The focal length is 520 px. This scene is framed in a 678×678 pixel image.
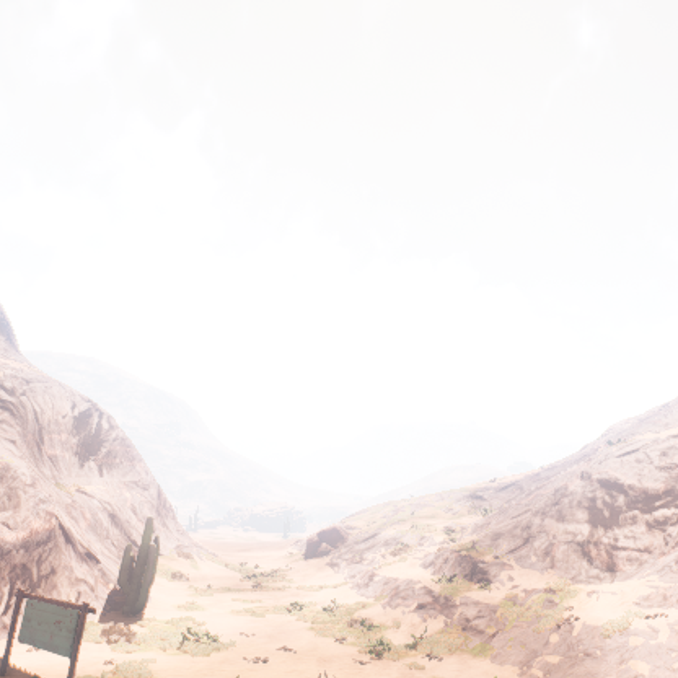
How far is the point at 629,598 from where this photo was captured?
18.1m

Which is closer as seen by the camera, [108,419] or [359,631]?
[359,631]

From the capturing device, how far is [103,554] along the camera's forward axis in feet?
97.6

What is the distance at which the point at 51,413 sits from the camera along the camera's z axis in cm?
3650

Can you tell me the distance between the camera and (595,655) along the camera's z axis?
1501 centimetres

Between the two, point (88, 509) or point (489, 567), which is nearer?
point (489, 567)

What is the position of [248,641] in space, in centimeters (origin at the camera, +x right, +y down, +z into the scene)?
(-336, 1165, 1985)

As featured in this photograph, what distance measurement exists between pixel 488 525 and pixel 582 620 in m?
15.6

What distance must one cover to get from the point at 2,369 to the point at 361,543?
2837 centimetres

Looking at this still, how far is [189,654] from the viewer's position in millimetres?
17818

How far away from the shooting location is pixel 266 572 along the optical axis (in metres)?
38.7

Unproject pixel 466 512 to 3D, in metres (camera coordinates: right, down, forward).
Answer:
(11.71, 15.80, 45.60)

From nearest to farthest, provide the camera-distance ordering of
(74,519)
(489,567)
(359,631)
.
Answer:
(359,631) < (489,567) < (74,519)

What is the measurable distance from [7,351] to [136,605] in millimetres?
26140

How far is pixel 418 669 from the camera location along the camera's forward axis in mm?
17208

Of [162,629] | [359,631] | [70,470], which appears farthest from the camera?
[70,470]

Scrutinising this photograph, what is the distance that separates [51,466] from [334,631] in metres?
22.1

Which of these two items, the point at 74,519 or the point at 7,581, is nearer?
the point at 7,581

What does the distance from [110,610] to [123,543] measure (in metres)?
11.8

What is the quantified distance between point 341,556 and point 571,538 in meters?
20.6

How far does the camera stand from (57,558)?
2151 centimetres

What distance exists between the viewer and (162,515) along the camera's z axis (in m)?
40.4

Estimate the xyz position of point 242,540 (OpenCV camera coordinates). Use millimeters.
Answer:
(-12618, 27243, 70047)
